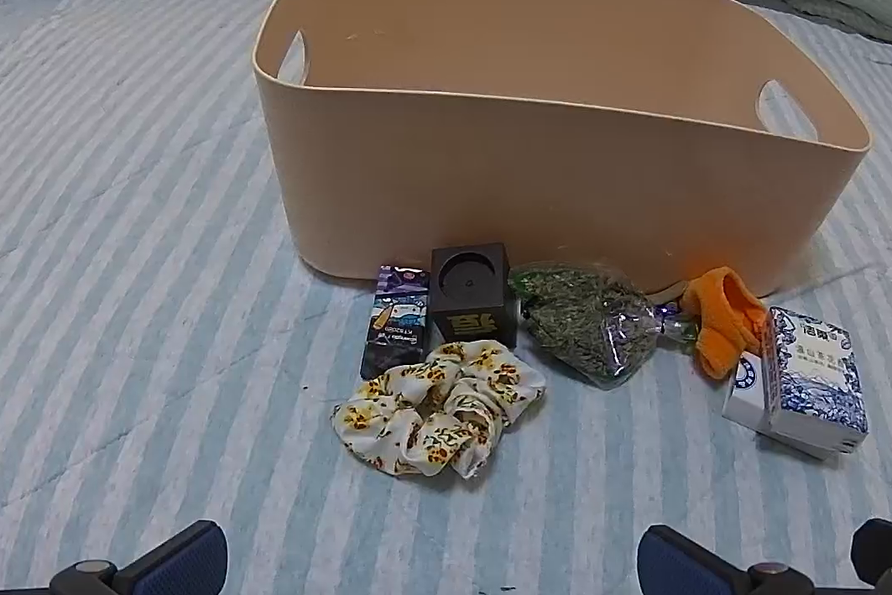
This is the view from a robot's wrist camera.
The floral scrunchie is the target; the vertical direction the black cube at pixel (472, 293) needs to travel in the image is down.
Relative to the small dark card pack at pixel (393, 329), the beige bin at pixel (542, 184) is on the right in the image.
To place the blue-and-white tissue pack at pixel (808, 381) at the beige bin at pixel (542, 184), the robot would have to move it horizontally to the left in the image.
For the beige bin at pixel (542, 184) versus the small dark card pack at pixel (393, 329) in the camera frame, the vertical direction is up.
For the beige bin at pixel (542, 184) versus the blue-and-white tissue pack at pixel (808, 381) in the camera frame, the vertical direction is up.
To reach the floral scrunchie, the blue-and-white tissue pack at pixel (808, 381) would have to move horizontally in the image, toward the left.
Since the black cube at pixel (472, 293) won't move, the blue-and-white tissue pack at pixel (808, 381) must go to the left in the image to meet it.
